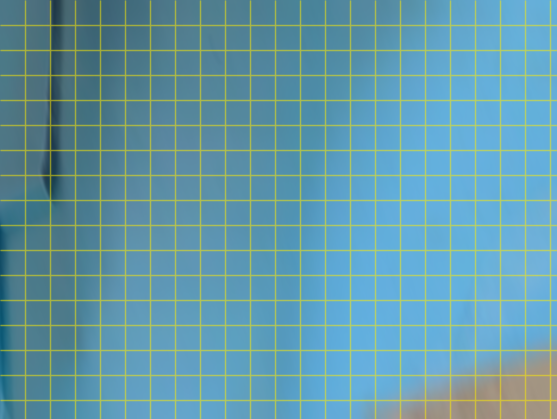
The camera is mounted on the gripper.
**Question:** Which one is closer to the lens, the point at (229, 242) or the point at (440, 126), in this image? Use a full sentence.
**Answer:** For the point at (229, 242) versus the point at (440, 126), closer to the camera is the point at (229, 242).

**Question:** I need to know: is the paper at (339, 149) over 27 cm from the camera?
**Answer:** Nope

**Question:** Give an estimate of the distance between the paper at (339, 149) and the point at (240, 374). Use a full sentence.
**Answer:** The paper at (339, 149) and the point at (240, 374) are 3.5 cm apart.

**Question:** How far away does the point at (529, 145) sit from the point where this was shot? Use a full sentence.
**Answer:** Seen from the camera, the point at (529, 145) lies at a depth of 13.3 cm.

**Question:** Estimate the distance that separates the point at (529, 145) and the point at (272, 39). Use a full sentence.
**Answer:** The actual distance between the point at (529, 145) and the point at (272, 39) is close to 6.9 cm.

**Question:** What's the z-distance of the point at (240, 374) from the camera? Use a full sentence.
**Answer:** The depth of the point at (240, 374) is 9.5 cm.

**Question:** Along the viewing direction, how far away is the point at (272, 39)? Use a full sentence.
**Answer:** The scene depth at the point at (272, 39) is 8.1 cm.

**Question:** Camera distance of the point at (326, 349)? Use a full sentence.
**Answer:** The camera is separated from the point at (326, 349) by 12.5 cm.

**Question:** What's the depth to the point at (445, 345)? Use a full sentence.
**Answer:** In camera coordinates, the point at (445, 345) has a depth of 14.4 cm.

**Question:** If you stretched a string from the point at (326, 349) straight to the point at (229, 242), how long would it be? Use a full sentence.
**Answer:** The Euclidean distance from the point at (326, 349) to the point at (229, 242) measures 4.5 cm.

